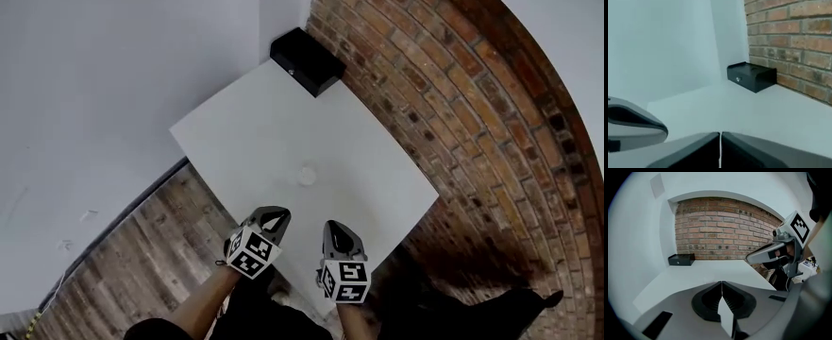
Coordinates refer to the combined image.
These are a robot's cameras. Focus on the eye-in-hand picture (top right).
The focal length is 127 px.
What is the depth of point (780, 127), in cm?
33.2
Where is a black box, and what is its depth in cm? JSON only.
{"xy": [752, 76], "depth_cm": 54.5}
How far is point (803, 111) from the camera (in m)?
0.377
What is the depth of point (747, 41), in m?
0.749
